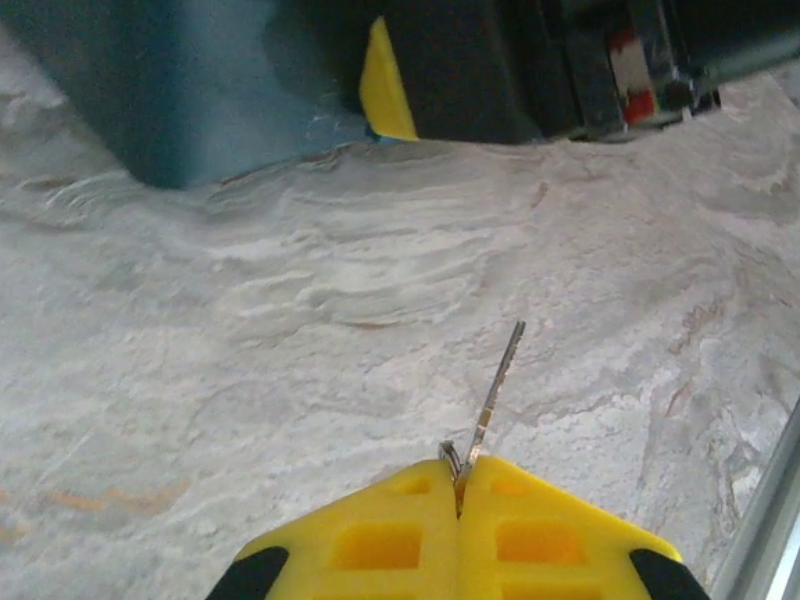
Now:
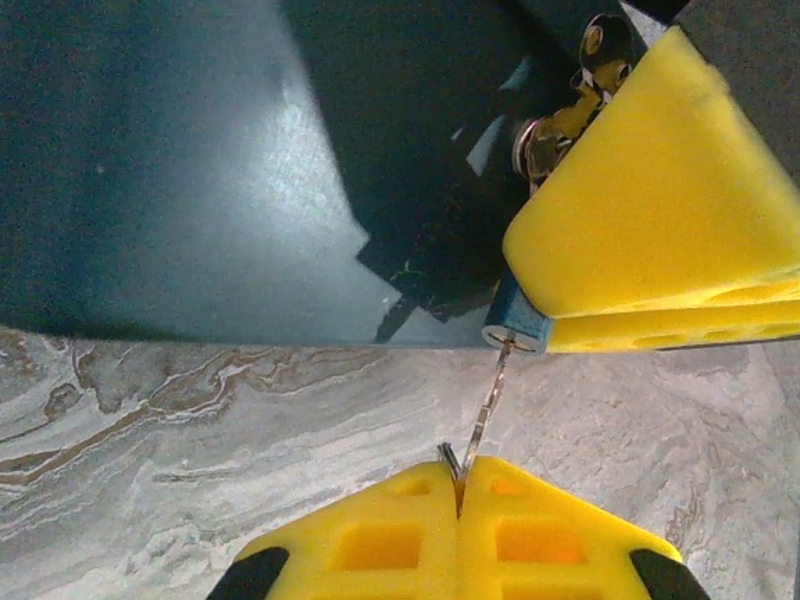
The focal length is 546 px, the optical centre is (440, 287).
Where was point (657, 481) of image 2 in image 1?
[681, 283]
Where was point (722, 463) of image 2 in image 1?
[750, 286]
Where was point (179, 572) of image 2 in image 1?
[314, 251]
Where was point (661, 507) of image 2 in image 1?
[682, 302]
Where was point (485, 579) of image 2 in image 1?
on the gripper
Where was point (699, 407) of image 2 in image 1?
[735, 241]
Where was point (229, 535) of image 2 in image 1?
[343, 239]
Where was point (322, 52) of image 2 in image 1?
moved
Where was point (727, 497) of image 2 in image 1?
[749, 310]
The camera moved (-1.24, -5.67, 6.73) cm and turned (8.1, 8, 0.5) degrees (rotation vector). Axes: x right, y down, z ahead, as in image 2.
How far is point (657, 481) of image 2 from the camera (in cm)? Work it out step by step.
In image 1: (681, 283)
Lens distortion: small
With the camera's turn undone = (681, 283) rotated by (-8.1, -8, -0.5) degrees = (596, 357)
Shift in y = 357 − 481 = -124 px
Pixels from centre = 357 − 287 = 70 px
Depth = (focal length × move down − pixels from centre × move ahead) / shift = (546 × (-5.67) − 70 × 6.73) / (-124) = (-3095.82 − 471.1) / (-124) = -3566.92 / (-124) = 28.8 cm
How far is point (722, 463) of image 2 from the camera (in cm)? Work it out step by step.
In image 1: (750, 286)
Lens distortion: small
With the camera's turn undone = (750, 286) rotated by (-8.1, -8, -0.5) degrees = (659, 359)
Shift in y = 359 − 463 = -104 px
Pixels from centre = 359 − 287 = 72 px
Depth = (focal length × move down − pixels from centre × move ahead) / shift = (546 × (-5.67) − 72 × 6.73) / (-104) = (-3095.82 − 484.56) / (-104) = -3580.38 / (-104) = 34.4 cm
